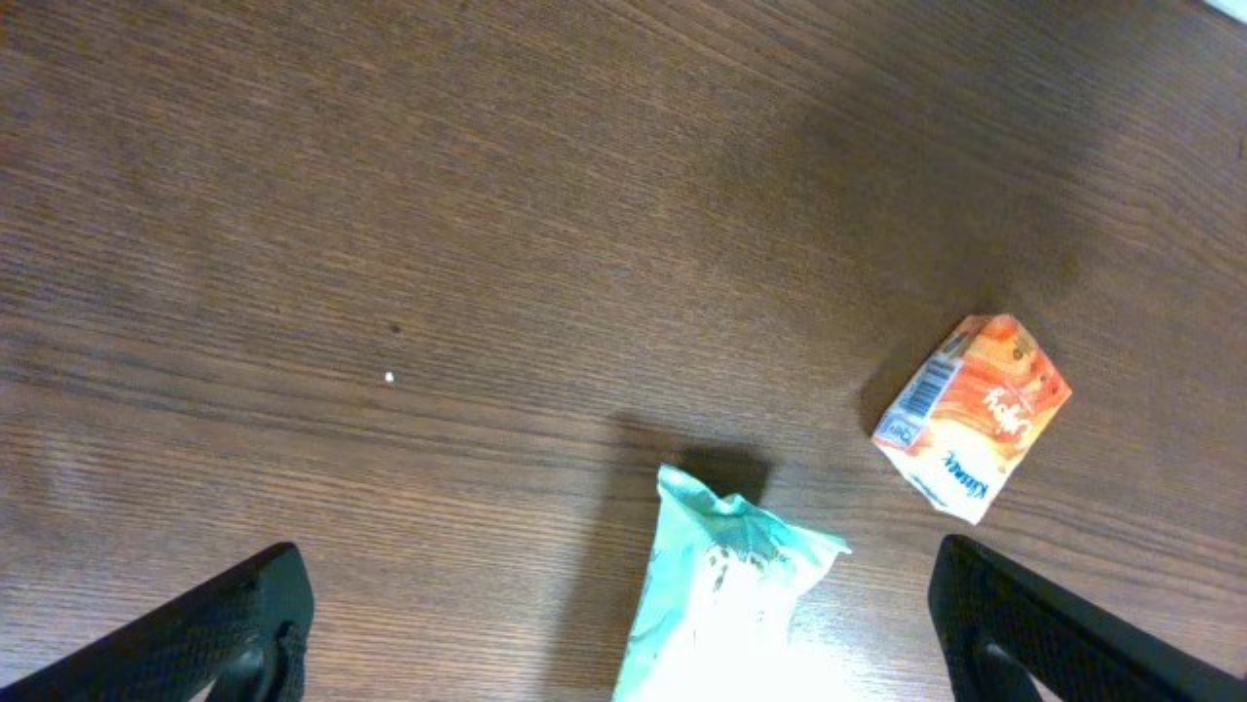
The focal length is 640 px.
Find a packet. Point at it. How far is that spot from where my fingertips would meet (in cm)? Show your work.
Where the fingertips would meet: at (618, 576), depth ≈ 9.5 cm
Packet: at (963, 422), depth ≈ 25.6 cm
Forward = object depth - fingertip depth = 25.6 - 9.5 = 16.1 cm
Right of the fingertips ≈ 13.9 cm
Down from the fingertips ≈ -0.5 cm
Total distance = √(forward² + right² + down²) = √(16.1² + 13.9² + (-0.5)²) = 21.3 cm
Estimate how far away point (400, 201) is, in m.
0.206
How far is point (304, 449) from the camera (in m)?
0.208
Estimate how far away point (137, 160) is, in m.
0.184
